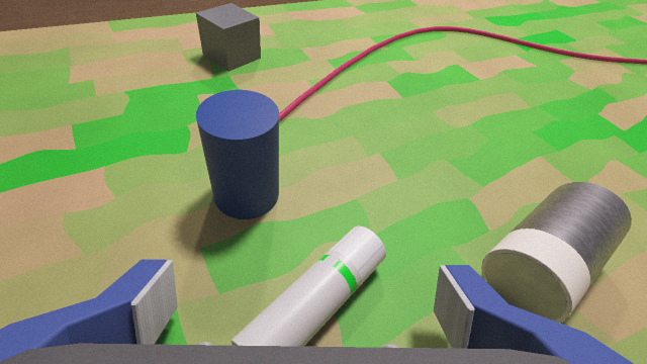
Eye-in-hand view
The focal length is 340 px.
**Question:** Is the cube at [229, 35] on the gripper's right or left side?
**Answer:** left

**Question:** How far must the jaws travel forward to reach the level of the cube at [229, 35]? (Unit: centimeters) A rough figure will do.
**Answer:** about 14cm

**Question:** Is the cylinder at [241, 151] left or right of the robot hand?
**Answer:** left

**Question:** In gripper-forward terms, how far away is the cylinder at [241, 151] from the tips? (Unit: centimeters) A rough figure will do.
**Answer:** about 2cm

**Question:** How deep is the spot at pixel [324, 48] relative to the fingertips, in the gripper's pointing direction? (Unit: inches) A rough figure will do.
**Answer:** about 7in

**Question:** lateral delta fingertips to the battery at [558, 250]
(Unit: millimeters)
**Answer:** 91mm right

